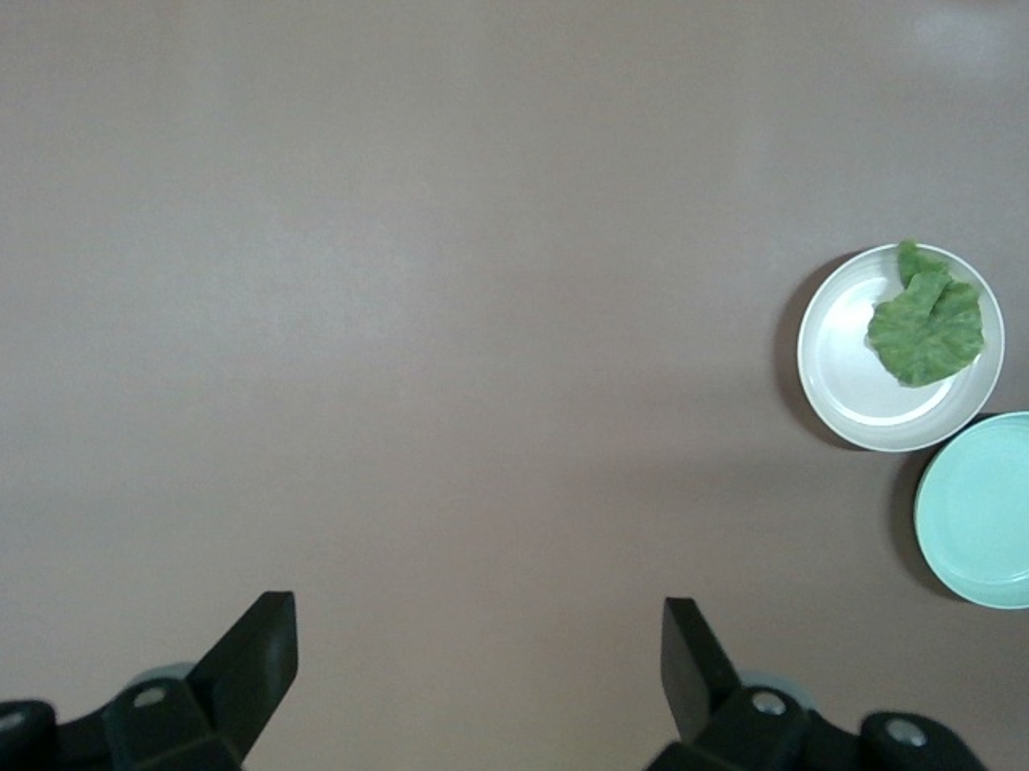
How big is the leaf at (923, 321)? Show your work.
Actual size ≈ 9.2 cm
Edges: (900, 295), (964, 366)
Size in pixels = √((964 − 900)² + (366 − 295)²) = 96 px
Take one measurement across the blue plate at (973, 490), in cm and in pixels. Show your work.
Actual size ≈ 17.4 cm
Edges: (971, 426), (971, 601)
Size in pixels = 601 − 426 = 175 px
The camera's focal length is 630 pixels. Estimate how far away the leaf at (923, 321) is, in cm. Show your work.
Distance from the camera = focal length × actual size ÷ size in pixels = 630 × 9.2 ÷ 96 = 60.4 cm
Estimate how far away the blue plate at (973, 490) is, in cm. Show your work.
Distance from the camera = focal length × actual size ÷ size in pixels = 630 × 17.4 ÷ 175 = 62.6 cm
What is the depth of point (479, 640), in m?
0.64
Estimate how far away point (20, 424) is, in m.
0.61
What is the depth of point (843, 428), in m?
0.60
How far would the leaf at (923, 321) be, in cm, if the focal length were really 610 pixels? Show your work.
Distance from the camera = focal length × actual size ÷ size in pixels = 610 × 9.2 ÷ 96 = 58.5 cm
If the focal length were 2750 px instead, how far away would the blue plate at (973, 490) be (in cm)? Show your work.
Distance from the camera = focal length × actual size ÷ size in pixels = 2750 × 17.4 ÷ 175 = 273.4 cm
